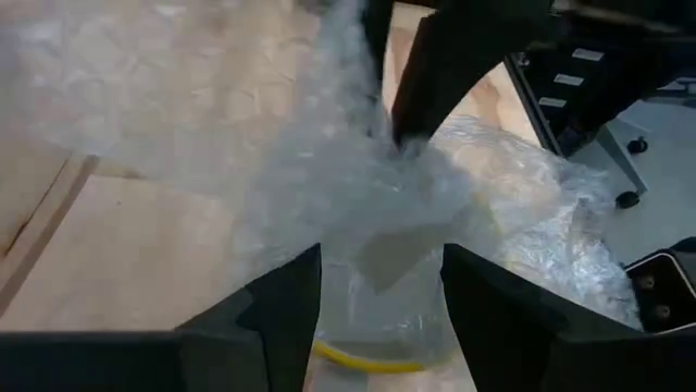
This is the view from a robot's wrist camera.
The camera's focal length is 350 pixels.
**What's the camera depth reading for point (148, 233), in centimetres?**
Somewhere near 21.1 cm.

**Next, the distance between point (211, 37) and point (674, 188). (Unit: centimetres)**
Just about 176.8 cm.

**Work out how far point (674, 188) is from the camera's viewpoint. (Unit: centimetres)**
138.5 cm or so.

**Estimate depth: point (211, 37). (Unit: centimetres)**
That's 34.2 cm.

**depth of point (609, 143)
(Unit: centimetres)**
I'd estimate 142.7 cm.

